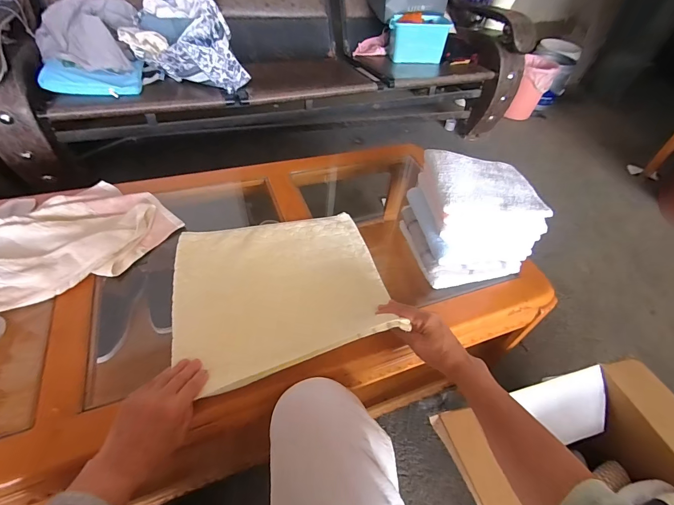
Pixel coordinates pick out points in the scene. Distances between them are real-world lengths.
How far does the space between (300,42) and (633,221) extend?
5.117ft

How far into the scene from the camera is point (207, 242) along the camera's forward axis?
2.098 ft

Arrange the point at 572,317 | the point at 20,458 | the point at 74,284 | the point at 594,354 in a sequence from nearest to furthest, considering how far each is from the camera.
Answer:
the point at 20,458, the point at 74,284, the point at 594,354, the point at 572,317

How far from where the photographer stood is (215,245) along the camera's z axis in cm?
63.8

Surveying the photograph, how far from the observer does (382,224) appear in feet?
3.78

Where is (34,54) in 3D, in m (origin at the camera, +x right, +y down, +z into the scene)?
(-0.958, -0.628, 1.083)

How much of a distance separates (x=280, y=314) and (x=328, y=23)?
152.7 centimetres

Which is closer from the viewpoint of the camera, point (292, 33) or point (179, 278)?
point (179, 278)

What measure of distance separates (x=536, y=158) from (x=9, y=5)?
1994 mm

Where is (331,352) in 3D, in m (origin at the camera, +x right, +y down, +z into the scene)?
(-0.008, 0.144, 0.481)

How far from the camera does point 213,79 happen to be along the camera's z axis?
1150mm

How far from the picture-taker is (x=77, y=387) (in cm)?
46.0

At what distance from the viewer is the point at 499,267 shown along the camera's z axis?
0.61 metres

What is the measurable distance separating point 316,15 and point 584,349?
1.67 meters

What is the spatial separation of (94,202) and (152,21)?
76.9 centimetres

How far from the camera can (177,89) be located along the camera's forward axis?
1217 millimetres

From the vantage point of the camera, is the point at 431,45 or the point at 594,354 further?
the point at 431,45

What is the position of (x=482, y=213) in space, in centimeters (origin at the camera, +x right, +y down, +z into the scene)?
(23.2, -6.2, 53.5)

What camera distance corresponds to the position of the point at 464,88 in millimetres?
1619

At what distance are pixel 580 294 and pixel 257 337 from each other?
103.3 cm

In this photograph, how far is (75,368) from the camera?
0.47 meters

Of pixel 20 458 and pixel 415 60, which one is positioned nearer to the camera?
pixel 20 458

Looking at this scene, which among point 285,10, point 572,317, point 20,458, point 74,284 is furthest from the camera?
point 285,10
